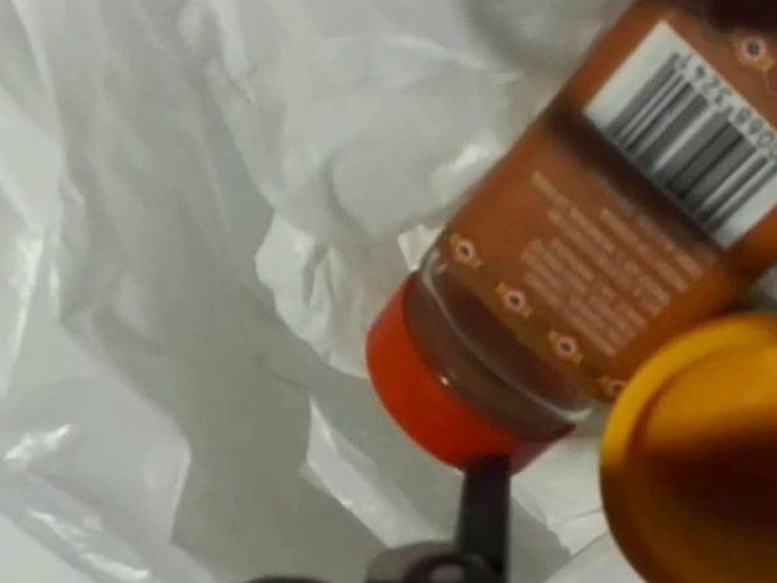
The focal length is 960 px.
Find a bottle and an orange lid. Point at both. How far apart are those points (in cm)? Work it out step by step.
Bottle: at (765, 79), depth ≈ 12.6 cm
Orange lid: at (765, 453), depth ≈ 14.4 cm
Gap across the image ≈ 5.1 cm
Depth gap = 14.4 - 12.6 = 1.8 cm
Straight-line distance = √(gap across the image² + depth gap²) = √(5.1² + 1.8²) = 5.4 cm
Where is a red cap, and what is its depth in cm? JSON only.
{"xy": [439, 420], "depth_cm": 15.9}
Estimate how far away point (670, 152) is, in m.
0.134
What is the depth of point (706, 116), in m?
0.130
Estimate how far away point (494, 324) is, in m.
0.152
